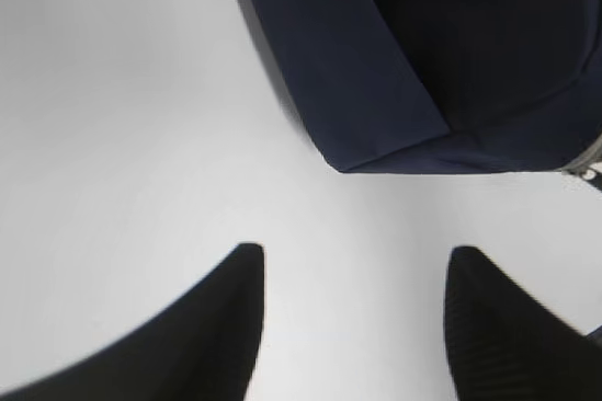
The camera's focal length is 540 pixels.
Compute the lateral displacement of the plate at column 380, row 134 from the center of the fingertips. not in the image
